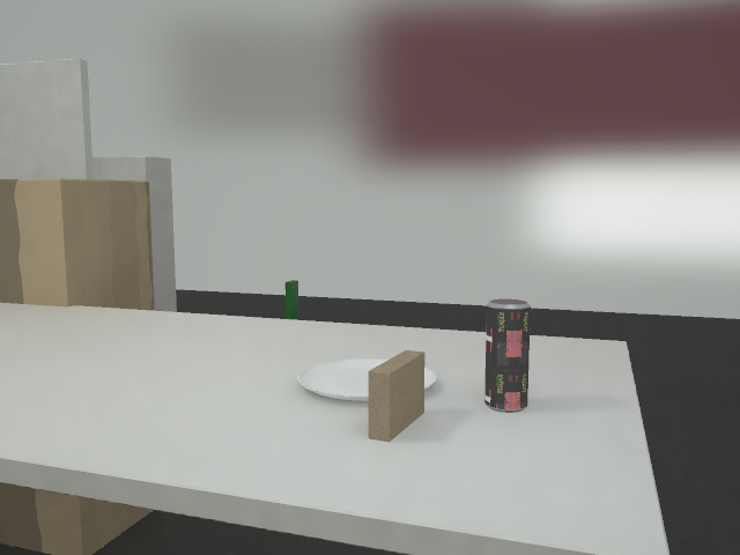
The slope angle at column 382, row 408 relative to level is 90 degrees.
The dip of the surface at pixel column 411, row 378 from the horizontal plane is 90 degrees.
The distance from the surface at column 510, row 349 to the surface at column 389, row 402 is 18.0cm.
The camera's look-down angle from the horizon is 7 degrees.
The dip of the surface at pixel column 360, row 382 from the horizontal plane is 0 degrees.
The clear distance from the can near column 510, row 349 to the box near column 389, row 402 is 8.1cm.
